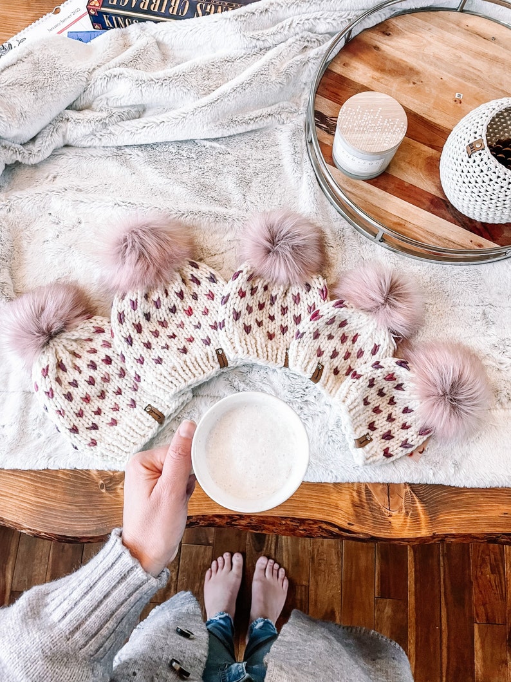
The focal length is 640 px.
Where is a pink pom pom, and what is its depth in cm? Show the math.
Location: (450, 388)
Endpoints: (436, 343), (464, 436)
Apparent size = √((464 - 436)² + (436 - 343)²) = 97 px
Real size ≈ 13.8 cm
Depth = focal length · real size / apparent size = 640 · 13.8 / 97 = 91.1 cm
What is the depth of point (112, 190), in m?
1.040
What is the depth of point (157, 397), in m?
0.936
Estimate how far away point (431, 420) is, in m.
0.902
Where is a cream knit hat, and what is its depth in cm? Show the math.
Location: (411, 402)
Endpoints: (343, 429), (484, 373)
Apparent size = √((484 - 343)² + (429 - 373)²) = 152 px
Real size ≈ 21.7 cm
Depth = focal length · real size / apparent size = 640 · 21.7 / 152 = 91.4 cm
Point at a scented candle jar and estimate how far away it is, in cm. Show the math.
Location: (368, 134)
Endpoints: (350, 176), (384, 94)
Apparent size = √((384 - 350)² + (176 - 94)²) = 89 px
Real size ≈ 12.2 cm
Depth = focal length · real size / apparent size = 640 · 12.2 / 89 = 87.7 cm
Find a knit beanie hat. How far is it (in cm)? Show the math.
Location: (164, 308)
Endpoints: (143, 220), (185, 389)
Apparent size = √((185 - 143)² + (389 - 220)²) = 174 px
Real size ≈ 25.8 cm
Depth = focal length · real size / apparent size = 640 · 25.8 / 174 = 94.9 cm
